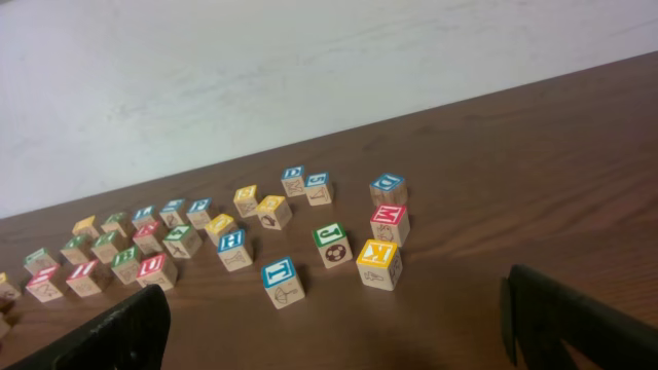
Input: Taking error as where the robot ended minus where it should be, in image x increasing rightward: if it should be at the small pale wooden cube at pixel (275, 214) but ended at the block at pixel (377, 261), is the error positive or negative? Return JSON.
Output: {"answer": "positive"}
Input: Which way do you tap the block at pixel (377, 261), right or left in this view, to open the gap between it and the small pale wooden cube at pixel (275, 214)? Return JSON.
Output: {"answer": "right"}
